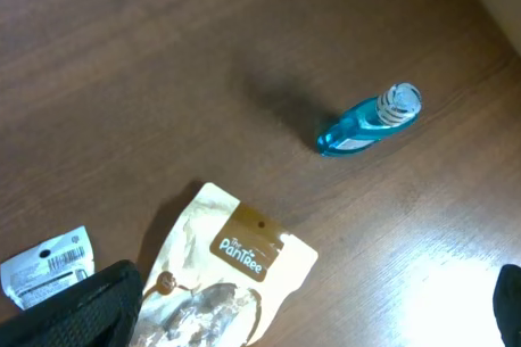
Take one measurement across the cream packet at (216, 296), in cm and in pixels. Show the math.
Real size: about 13.7 cm
Edge pixels: (157, 259), (267, 327)
Apparent size = sqrt((267 - 157)^2 + (327 - 259)^2) = 129 px
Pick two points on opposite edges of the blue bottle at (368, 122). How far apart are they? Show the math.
Real size: about 4.1 cm
Edge pixels: (359, 103), (378, 140)
Apparent size = sqrt((378 - 359)^2 + (140 - 103)^2) = 42 px
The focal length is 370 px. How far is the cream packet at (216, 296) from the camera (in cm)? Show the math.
Distance from the camera = focal length * real size / apparent size = 370 * 13.7 / 129 = 39.3 cm
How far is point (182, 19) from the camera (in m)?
0.47
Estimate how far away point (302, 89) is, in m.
0.48
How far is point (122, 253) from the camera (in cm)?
39.8
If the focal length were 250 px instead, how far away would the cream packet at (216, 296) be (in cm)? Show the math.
Distance from the camera = focal length * real size / apparent size = 250 * 13.7 / 129 = 26.6 cm
